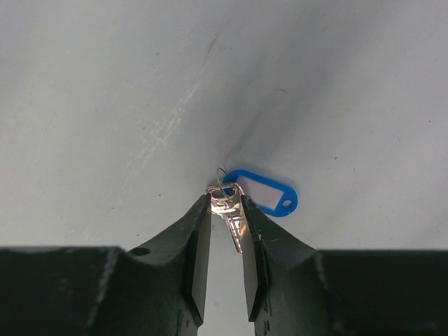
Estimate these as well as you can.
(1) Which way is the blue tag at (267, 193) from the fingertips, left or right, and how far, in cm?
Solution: With respect to the gripper tips, the lateral displacement of the blue tag at (267, 193) is 2.7cm to the right.
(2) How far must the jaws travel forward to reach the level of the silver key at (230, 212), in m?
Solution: The gripper's remaining advance to be level with the silver key at (230, 212) is 0.008m.
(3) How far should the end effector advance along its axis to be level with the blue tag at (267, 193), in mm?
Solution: In the gripper's forward direction, the gap from the tips to the blue tag at (267, 193) measures 18mm.
